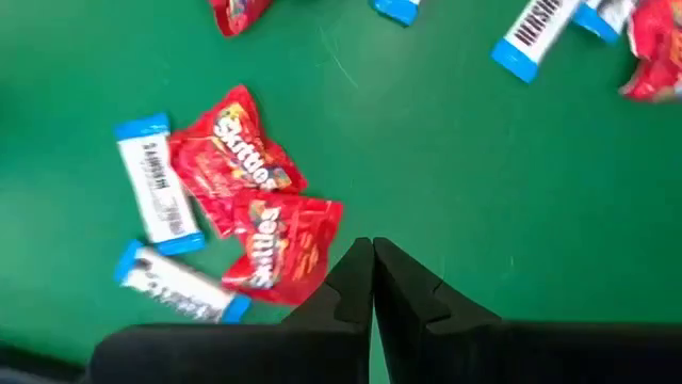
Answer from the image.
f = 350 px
Along the approach direction, how far must the gripper still advance to reach the red packet at [288, 223]?
about 12 centimeters

Is the red packet at [288, 223] right of the gripper or left of it?
left

